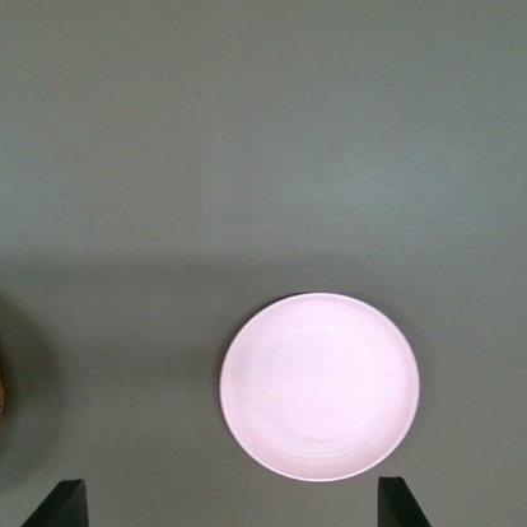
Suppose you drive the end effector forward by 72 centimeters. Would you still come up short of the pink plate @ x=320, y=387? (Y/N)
N
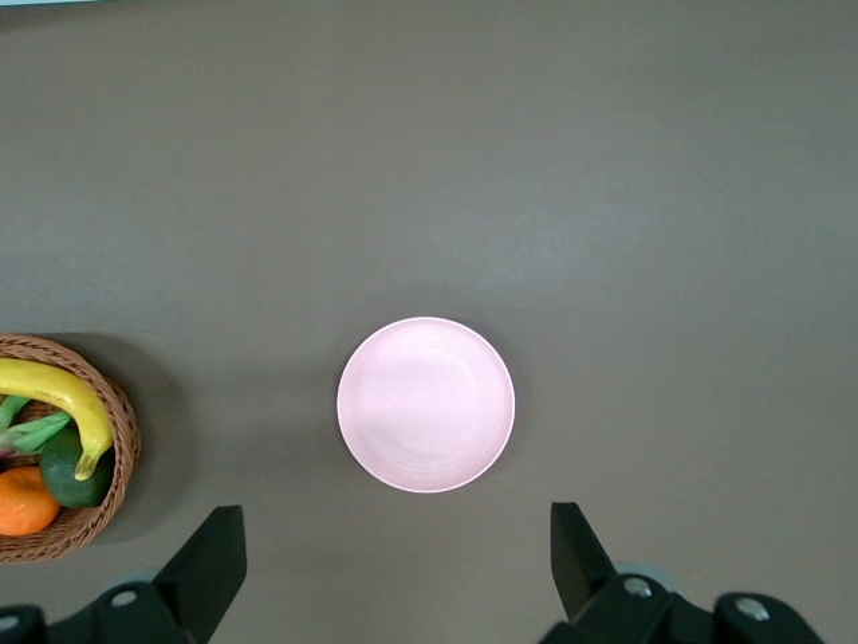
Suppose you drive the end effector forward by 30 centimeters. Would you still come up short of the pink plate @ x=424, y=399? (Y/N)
Y
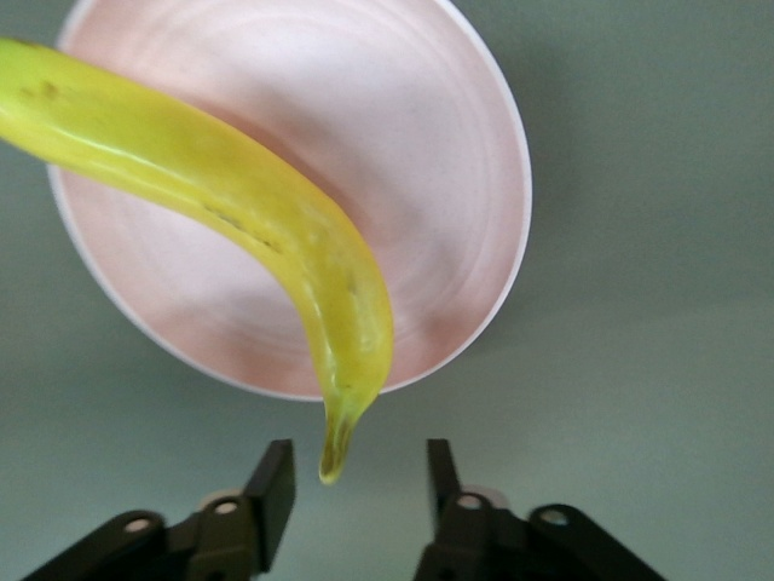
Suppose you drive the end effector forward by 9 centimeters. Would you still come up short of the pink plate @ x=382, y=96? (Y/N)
N
